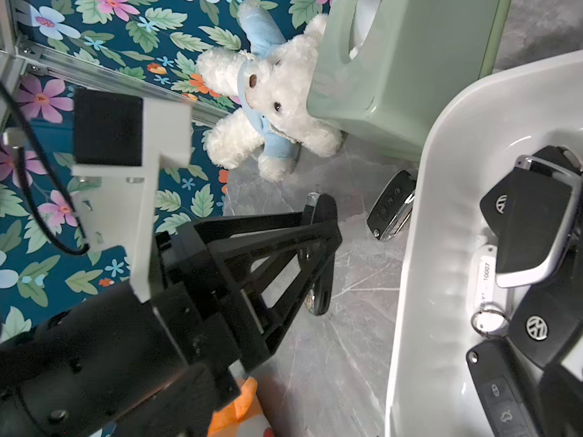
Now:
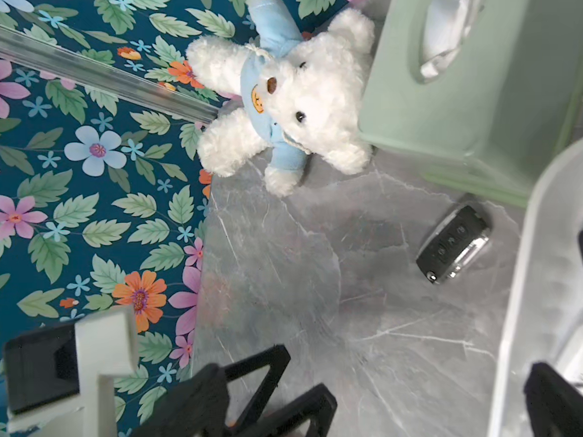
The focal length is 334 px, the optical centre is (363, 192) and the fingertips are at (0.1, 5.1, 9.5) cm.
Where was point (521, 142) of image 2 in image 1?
[427, 107]
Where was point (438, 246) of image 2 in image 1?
[381, 206]
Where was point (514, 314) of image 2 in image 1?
[411, 238]
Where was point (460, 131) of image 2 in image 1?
[366, 96]
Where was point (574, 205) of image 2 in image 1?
[471, 159]
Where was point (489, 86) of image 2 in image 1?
[384, 57]
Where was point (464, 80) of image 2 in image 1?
[370, 55]
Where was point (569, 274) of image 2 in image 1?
[471, 221]
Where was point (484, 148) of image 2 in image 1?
[380, 107]
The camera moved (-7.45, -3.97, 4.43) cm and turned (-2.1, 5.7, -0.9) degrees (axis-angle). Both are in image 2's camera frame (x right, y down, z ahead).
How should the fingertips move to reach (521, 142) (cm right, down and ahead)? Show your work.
Same point in image 1: (427, 107)
Lens distortion: small
Without the rotation = (427, 107) rotated by (2.1, -5.7, 0.9) degrees = (395, 96)
Shift in x = 395 − 521 = -126 px
Pixels from centre = 395 − 363 = 32 px
Depth = (focal length × move right − pixels from centre × move ahead) / shift = (334 × (-7.45) − 32 × 4.43) / (-126) = (-2488.3 − 141.76) / (-126) = -2630.06 / (-126) = 20.9 cm
Right of the camera ≈ 9.9 cm
Down from the camera ≈ -2.9 cm
From the fingertips = (right, down, depth) − fingertips = (9.9, -2.9, 20.9) − (0.1, 5.1, 9.5) = (9.8, -8.0, 11.4) cm
Between the fingers? no
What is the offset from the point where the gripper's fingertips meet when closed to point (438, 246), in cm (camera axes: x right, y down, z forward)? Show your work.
Same point in image 1: (381, 206)
Lens distortion: small
Without the rotation = (381, 206) rotated by (2.1, -5.7, 0.9) degrees = (348, 194)
Shift in x = 348 − 438 = -90 px
Pixels from centre = 348 − 363 = -15 px
Depth = (focal length × move right − pixels from centre × move ahead) / shift = (334 × (-7.45) − (-15) × 4.43) / (-90) = (-2488.3 − (-66.45)) / (-90) = -2421.85 / (-90) = 26.9 cm
Right of the camera ≈ 6.1 cm
Down from the camera ≈ 4.0 cm
From the fingertips = (right, down, depth) − fingertips = (6.1, 4.0, 26.9) − (0.1, 5.1, 9.5) = (6.0, -1.1, 17.4) cm
Between the fingers? no
